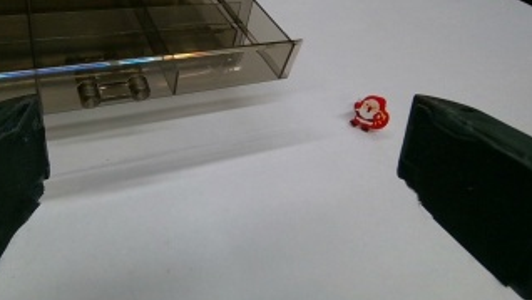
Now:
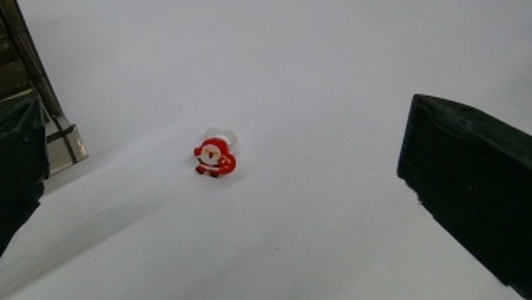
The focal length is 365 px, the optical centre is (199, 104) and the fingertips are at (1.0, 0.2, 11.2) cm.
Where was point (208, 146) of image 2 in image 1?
[369, 101]
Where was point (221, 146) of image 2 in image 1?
[381, 102]
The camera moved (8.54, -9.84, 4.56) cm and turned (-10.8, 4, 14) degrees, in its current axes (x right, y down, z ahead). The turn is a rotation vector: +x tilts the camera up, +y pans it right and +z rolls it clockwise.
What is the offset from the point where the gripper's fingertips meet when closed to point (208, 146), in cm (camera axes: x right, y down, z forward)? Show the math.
Match in image 1: (369, 101)
Lens distortion: small
With the camera's turn undone = (369, 101) rotated by (10.8, -4, -14) degrees = (329, -5)
Shift in y = -5 - 146 = -151 px
Pixels from centre = -5 - 104 = -109 px
Depth = (focal length * move down - pixels from centre * move ahead) / shift = (365 * (-9.84) - (-109) * 4.56) / (-151) = (-3591.6 - (-497.04)) / (-151) = -3094.56 / (-151) = 20.5 cm
Right of the camera = (x - centre x) * depth / focal length = (208 - 199) * 20.5 / 365 = 0.5 cm
Down from the camera = (y - centre y) * depth / focal length = (146 - 104) * 20.5 / 365 = 2.4 cm
Offset = (right, down, depth) - fingertips = (0.5, 2.4, 20.5) - (1.0, 0.2, 11.2) = (-0.5, 2.2, 9.3) cm
Between the fingers? no
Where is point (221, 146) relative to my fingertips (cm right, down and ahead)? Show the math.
Match in image 1: (381, 102)
Lens distortion: small
With the camera's turn undone = (381, 102) rotated by (10.8, -4, -14) degrees = (341, -7)
Shift in y = -7 - 146 = -153 px
Pixels from centre = -7 - 104 = -111 px
Depth = (focal length * move down - pixels from centre * move ahead) / shift = (365 * (-9.84) - (-111) * 4.56) / (-153) = (-3591.6 - (-506.16)) / (-153) = -3085.44 / (-153) = 20.2 cm
Right of the camera = (x - centre x) * depth / focal length = (221 - 199) * 20.2 / 365 = 1.2 cm
Down from the camera = (y - centre y) * depth / focal length = (146 - 104) * 20.2 / 365 = 2.3 cm
Offset = (right, down, depth) - fingertips = (1.2, 2.3, 20.2) - (1.0, 0.2, 11.2) = (0.2, 2.1, 9.0) cm
Between the fingers? no
